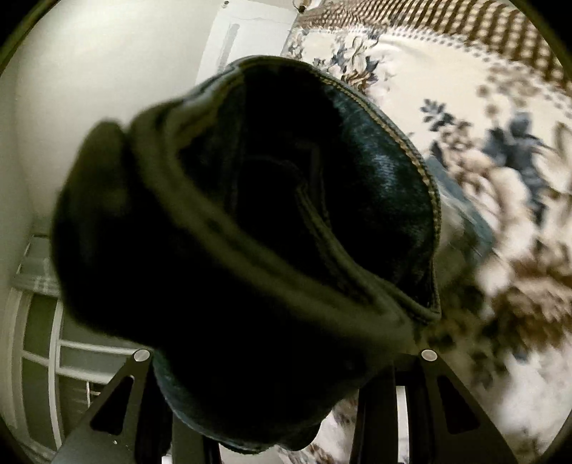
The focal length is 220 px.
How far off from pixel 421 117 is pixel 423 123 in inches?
0.45

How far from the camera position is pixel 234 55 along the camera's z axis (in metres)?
0.925

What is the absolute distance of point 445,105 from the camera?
18.7 centimetres

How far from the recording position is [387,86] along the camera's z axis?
0.283 metres

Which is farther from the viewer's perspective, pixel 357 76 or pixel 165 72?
pixel 165 72

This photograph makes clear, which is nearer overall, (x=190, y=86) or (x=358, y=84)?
(x=358, y=84)

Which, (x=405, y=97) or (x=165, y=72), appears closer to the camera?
(x=405, y=97)

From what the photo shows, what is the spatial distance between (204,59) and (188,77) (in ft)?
0.507

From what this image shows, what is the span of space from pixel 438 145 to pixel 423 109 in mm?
66

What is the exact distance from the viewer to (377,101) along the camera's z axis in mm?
314

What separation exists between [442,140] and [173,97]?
1472 mm

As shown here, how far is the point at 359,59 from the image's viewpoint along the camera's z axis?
0.345m

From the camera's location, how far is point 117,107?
0.958m

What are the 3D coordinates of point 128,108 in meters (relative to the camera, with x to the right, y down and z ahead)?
(-1.043, -0.893, 1.002)

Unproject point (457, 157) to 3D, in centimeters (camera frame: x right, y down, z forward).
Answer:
(20.9, -9.9, 18.7)

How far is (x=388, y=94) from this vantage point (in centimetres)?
28.5

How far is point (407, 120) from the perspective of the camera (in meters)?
0.258

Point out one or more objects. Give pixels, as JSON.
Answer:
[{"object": "jeans", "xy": [250, 232]}]
